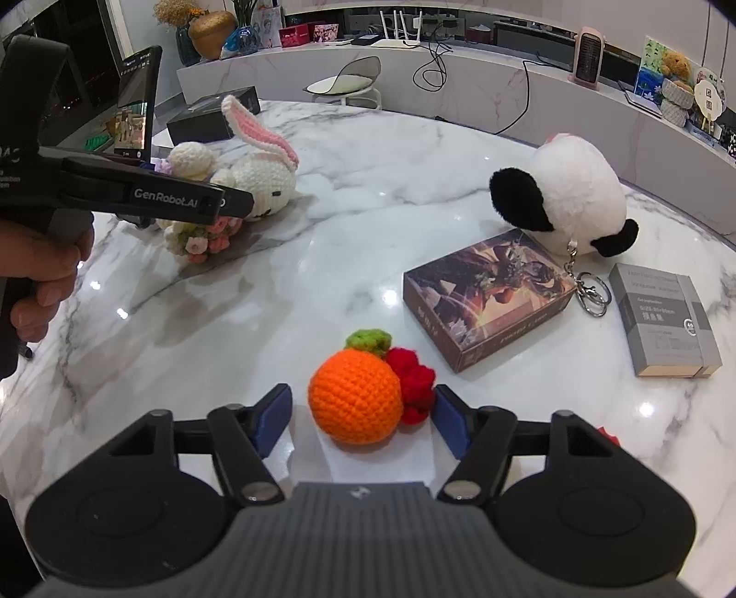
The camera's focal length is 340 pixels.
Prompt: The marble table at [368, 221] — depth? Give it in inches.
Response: Depth: 9.9 in.

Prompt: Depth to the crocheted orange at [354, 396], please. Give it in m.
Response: That's 0.118 m.

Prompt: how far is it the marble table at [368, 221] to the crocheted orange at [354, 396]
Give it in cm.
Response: Around 16.4 cm, point to point.

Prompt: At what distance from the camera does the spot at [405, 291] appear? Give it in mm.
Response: I'd estimate 191 mm.

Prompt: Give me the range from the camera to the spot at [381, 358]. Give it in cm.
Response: Depth: 14.1 cm.

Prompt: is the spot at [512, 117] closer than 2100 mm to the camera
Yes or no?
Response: yes

